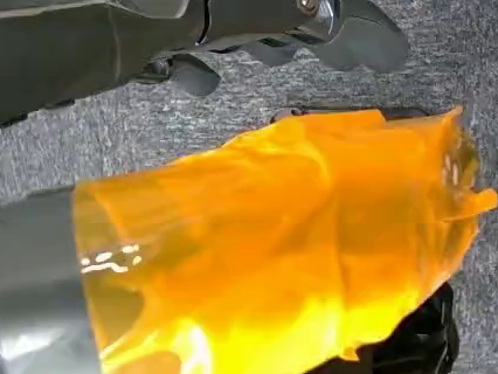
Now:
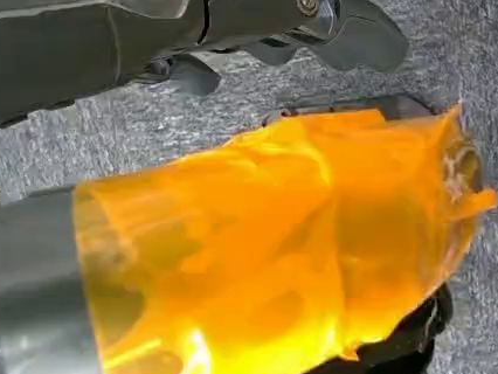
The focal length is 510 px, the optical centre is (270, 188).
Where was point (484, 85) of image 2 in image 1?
out of view
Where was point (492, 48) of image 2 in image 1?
out of view
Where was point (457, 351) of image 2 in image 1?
hidden
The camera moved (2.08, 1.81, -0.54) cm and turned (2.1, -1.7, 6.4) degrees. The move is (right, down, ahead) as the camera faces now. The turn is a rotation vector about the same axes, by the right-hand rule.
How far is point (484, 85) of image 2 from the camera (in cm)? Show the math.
In image 1: out of view, so can't triangulate
Estimated depth ≈ 52.3 cm
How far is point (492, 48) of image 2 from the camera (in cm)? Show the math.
In image 1: out of view, so can't triangulate
Estimated depth ≈ 50.8 cm
